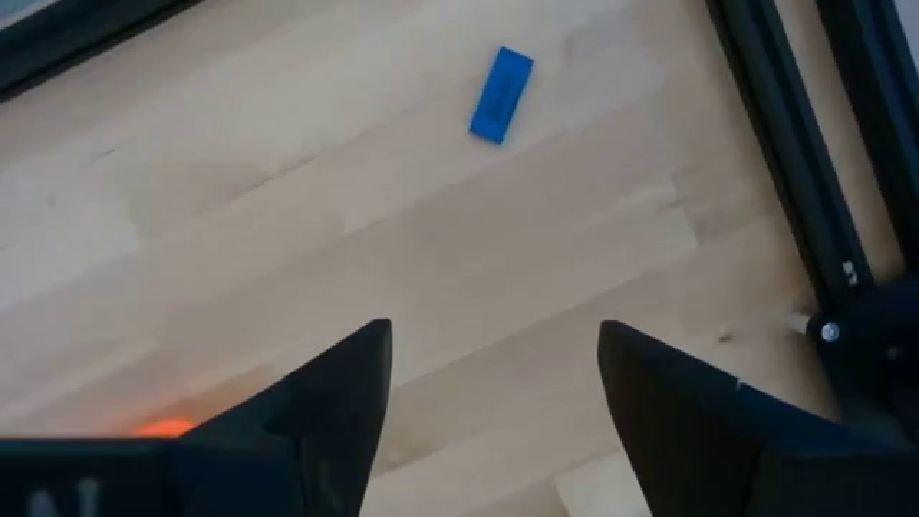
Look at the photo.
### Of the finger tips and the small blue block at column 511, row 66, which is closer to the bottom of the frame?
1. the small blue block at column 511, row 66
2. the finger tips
2

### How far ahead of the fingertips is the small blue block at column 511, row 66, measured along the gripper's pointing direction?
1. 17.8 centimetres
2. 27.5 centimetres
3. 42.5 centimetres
1

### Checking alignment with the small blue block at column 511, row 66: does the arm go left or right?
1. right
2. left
1

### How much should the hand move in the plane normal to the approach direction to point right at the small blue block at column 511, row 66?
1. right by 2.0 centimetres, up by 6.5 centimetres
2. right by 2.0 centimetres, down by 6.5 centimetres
1

